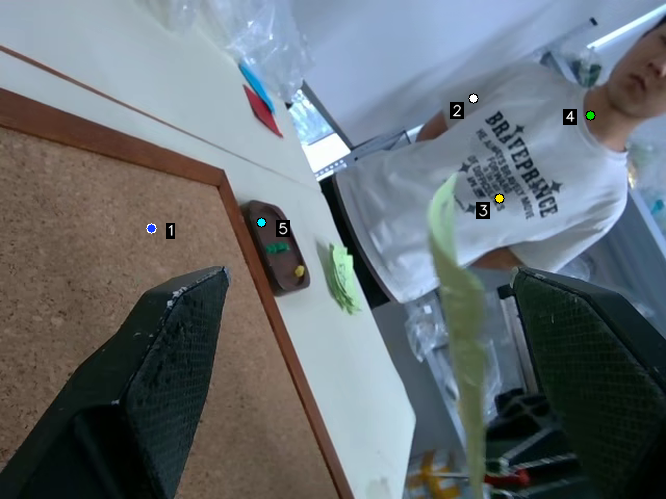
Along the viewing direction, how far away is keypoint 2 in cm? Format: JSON {"answer_cm": 92.4}
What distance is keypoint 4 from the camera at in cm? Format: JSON {"answer_cm": 82.7}
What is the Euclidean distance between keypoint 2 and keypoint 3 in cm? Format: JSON {"answer_cm": 24.8}
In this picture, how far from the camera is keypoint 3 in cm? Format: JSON {"answer_cm": 85.9}
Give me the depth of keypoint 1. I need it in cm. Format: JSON {"answer_cm": 21.6}
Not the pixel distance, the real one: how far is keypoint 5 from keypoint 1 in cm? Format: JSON {"answer_cm": 14.8}
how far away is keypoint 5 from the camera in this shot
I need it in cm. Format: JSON {"answer_cm": 35.9}
